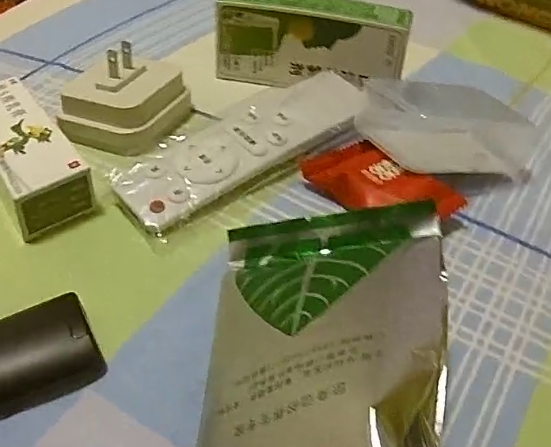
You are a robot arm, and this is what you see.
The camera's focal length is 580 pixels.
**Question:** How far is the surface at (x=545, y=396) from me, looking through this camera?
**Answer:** Approximately 8.1 inches.

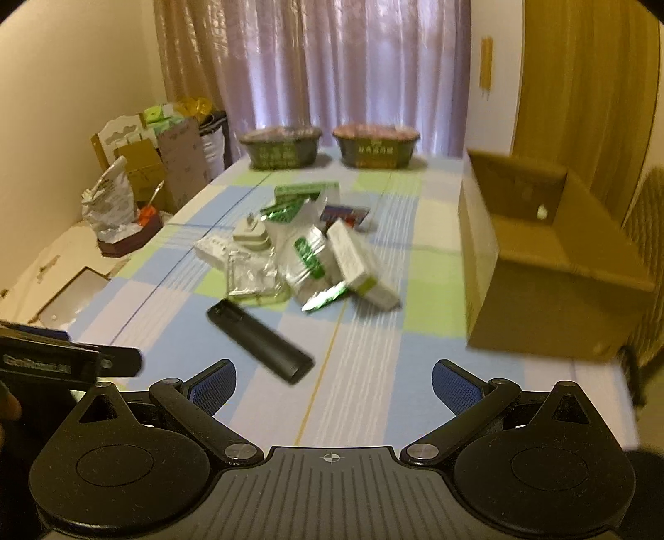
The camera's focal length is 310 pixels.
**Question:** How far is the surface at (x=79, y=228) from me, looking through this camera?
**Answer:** Approximately 48.0 inches.

